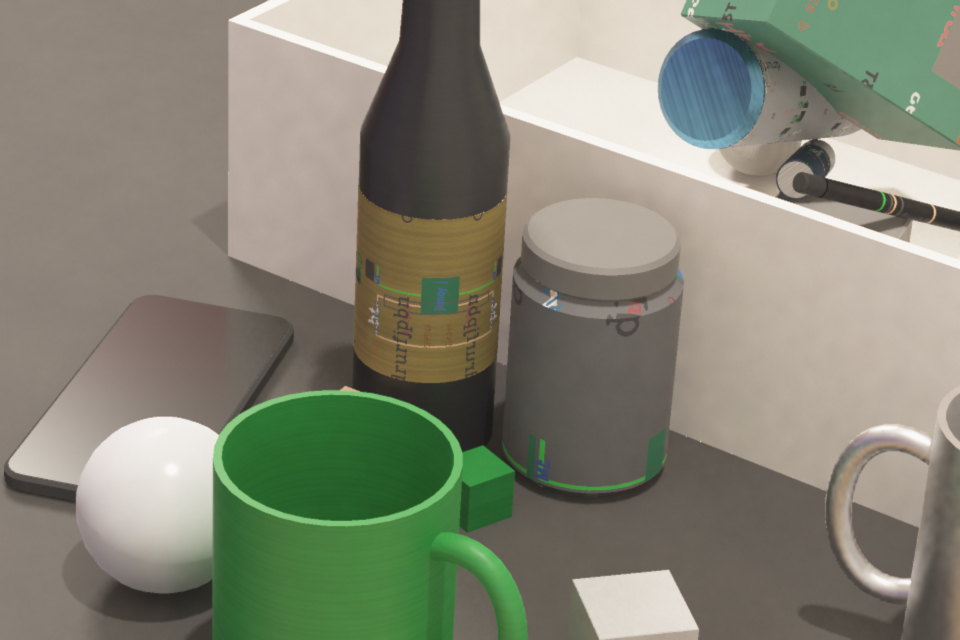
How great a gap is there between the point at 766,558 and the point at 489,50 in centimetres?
41.3

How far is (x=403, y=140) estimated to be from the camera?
3.402 feet

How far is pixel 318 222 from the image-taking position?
1.210m

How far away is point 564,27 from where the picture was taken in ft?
4.725

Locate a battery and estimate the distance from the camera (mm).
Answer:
(806, 161), 1194 mm

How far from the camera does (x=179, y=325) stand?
46.38 inches

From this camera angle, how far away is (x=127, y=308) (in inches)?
46.82

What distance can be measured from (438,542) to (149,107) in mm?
541

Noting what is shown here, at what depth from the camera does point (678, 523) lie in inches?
42.41

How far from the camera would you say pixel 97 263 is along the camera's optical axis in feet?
4.069

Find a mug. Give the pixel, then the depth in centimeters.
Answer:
[936,527], 95.0 centimeters

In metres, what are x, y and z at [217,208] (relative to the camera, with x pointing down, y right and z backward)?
(-0.054, -0.127, -1.294)

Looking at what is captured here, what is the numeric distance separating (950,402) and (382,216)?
240 millimetres

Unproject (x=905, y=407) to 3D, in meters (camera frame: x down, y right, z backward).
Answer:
(0.035, 0.170, -1.064)

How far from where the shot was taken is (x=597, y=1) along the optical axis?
144.0 centimetres

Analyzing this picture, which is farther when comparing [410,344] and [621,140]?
[621,140]

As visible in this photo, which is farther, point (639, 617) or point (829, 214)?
point (829, 214)

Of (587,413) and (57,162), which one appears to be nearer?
(587,413)

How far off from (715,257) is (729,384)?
57 mm
